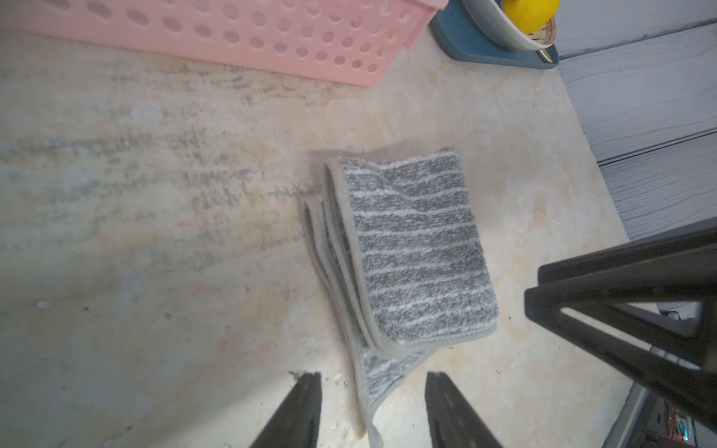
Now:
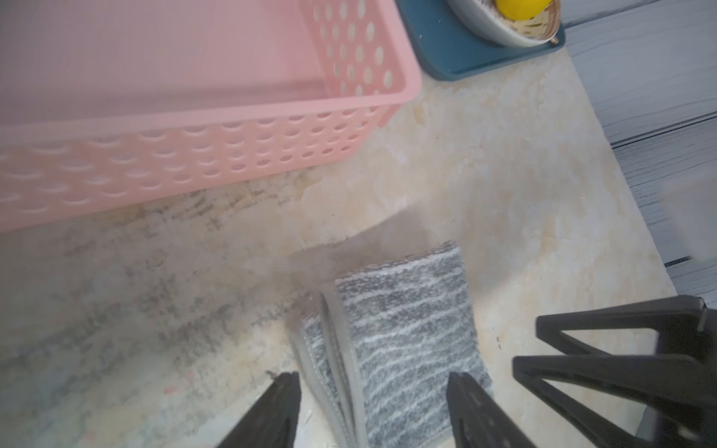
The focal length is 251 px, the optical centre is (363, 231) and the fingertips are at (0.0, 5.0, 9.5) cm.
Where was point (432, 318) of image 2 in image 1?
[429, 213]
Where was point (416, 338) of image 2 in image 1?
[411, 225]
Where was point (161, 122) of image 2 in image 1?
out of view
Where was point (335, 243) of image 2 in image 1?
[352, 152]
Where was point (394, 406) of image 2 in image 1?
[391, 299]
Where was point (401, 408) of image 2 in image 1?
[397, 304]
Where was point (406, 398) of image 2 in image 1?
[402, 296]
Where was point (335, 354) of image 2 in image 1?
[335, 217]
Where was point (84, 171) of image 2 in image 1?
out of view
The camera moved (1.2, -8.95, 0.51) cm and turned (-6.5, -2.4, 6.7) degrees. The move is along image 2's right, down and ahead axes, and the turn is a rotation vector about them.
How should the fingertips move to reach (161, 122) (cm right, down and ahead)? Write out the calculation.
Same point in image 1: out of view, so can't triangulate
Estimated depth ~ 9.0 cm
Right of the camera ~ -7.3 cm
Down from the camera ~ -3.7 cm
From the fingertips = (right, down, depth) - fingertips = (-7.3, -3.7, 9.0) - (0.0, 5.0, 9.5) = (-7.3, -8.7, -0.5) cm
Between the fingers? no
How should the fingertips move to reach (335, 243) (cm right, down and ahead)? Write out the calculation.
Same point in image 1: (352, 152)
Lens distortion: small
Without the rotation = (352, 152) rotated by (6.5, 2.4, -6.7) degrees = (351, 121)
Parallax in y = 121 - 243 = -122 px
Pixels from centre = 121 - 231 = -110 px
Depth = (focal length * move down - pixels from centre * move ahead) / parallax = (251 * (-8.95) - (-110) * 0.51) / (-122) = (-2246.45 - (-56.1)) / (-122) = -2190.35 / (-122) = 18.0 cm
Right of the camera = (x - centre x) * depth / focal length = (335 - 363) * 18.0 / 251 = -2.0 cm
Down from the camera = (y - centre y) * depth / focal length = (243 - 231) * 18.0 / 251 = 0.9 cm
From the fingertips = (right, down, depth) - fingertips = (-2.0, 0.9, 18.0) - (0.0, 5.0, 9.5) = (-2.0, -4.1, 8.5) cm
Between the fingers? no
